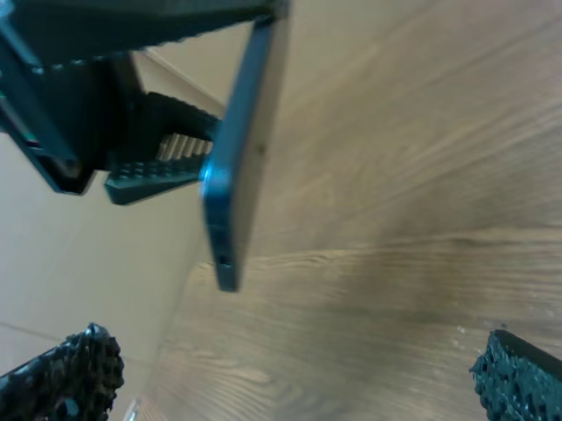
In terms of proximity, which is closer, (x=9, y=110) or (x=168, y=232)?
(x=9, y=110)

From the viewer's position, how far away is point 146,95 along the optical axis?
0.690ft

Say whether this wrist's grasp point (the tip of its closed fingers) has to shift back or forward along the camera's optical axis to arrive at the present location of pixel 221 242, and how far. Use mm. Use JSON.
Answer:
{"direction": "forward", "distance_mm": 22}

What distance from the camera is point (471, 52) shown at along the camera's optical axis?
16.19 inches

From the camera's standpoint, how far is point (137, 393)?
79.3cm

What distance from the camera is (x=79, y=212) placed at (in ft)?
2.61

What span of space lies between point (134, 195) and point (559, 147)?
305 millimetres

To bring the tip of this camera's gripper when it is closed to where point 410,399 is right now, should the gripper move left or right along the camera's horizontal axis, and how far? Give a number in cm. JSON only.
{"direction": "right", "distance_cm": 9.8}

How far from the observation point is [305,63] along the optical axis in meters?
0.72

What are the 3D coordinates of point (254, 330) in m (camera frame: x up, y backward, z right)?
(-0.171, -0.545, -0.037)

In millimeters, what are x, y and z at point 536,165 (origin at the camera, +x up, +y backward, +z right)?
(36, -290, 205)

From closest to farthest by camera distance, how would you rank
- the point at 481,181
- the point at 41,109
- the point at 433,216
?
the point at 41,109 < the point at 481,181 < the point at 433,216

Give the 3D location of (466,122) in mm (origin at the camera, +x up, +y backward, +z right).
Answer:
(90, -373, 189)

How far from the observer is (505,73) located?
1.173 feet

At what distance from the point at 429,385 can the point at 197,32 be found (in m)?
0.29

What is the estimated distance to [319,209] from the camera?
1.769 ft

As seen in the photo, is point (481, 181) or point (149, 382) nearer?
point (481, 181)

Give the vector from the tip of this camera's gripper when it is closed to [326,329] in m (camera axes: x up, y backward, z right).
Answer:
(-0.097, -0.323, 0.045)

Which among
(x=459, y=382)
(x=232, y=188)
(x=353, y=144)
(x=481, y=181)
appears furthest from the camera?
(x=353, y=144)

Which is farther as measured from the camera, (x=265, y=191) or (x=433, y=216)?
(x=265, y=191)

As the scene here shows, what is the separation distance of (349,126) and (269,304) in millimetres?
286

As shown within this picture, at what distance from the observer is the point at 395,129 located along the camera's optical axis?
469 mm

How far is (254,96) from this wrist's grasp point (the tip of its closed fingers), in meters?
0.07

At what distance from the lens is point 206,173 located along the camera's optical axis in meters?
0.10

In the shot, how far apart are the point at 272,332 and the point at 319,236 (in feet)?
0.46

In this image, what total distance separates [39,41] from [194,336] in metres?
0.67

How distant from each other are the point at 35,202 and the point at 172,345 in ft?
1.26
